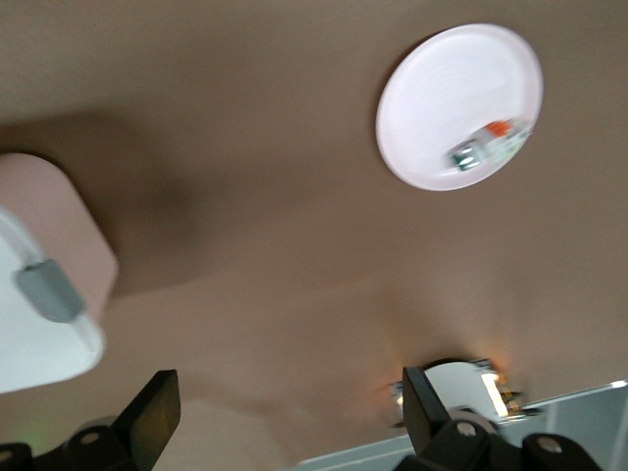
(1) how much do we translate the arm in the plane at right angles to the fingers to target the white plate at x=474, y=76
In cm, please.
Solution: right 18.8 cm; up 20.7 cm
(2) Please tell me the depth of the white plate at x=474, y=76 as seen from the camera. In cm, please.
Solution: 41.7 cm
